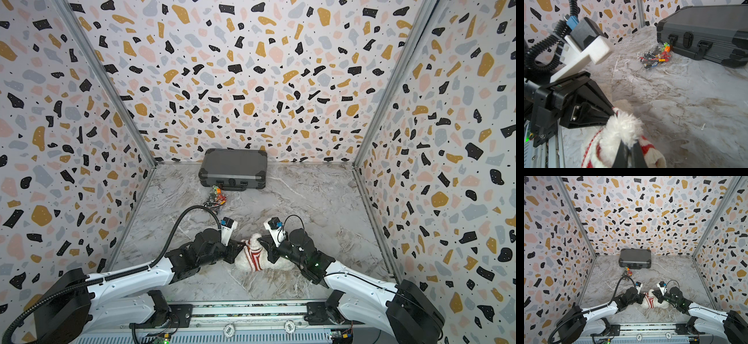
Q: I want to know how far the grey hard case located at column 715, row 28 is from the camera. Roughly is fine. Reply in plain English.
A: I'd estimate 29 centimeters.
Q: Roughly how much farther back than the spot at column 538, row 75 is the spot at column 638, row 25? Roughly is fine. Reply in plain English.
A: 64 centimeters farther.
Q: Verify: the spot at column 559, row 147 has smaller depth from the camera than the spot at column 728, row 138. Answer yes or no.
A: no
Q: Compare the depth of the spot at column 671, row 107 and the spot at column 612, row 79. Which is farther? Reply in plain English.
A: The spot at column 612, row 79, I'd say.
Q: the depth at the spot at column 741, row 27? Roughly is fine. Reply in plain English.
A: Maybe 27 centimeters.
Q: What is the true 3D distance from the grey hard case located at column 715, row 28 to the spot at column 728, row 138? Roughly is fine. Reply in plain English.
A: Roughly 27 centimeters in a straight line.
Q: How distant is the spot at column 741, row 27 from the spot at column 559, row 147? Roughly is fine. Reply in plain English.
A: It's about 58 centimeters.
